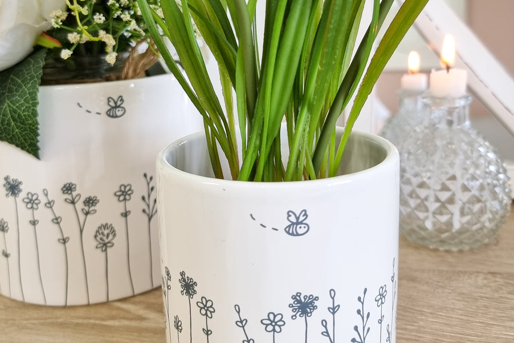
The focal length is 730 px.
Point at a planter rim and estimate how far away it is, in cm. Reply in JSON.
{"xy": [276, 184], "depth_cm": 33.7}
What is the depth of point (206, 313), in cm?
35.4
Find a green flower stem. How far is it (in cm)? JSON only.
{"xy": [357, 64], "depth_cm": 37.1}
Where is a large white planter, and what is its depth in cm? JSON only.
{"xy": [280, 295], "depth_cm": 34.0}
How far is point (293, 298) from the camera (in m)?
0.340
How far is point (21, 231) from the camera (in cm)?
48.7
